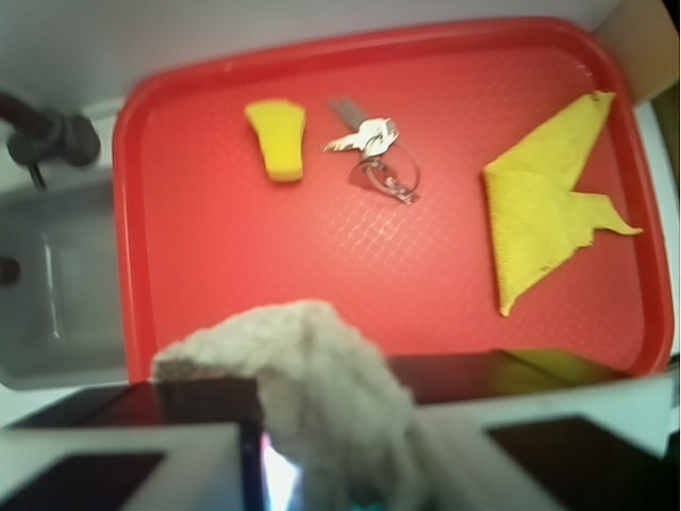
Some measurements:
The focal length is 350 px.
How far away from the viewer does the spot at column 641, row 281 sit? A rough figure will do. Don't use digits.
Twenty-five centimetres.
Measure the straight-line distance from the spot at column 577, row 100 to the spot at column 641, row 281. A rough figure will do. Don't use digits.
Fifteen centimetres.
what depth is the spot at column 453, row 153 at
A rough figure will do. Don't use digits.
Twenty-six centimetres.
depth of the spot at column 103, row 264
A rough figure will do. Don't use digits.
Twenty-eight centimetres.
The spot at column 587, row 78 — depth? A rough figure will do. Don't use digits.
Twenty-six centimetres.
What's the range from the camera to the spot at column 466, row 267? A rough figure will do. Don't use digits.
Twenty-six centimetres.
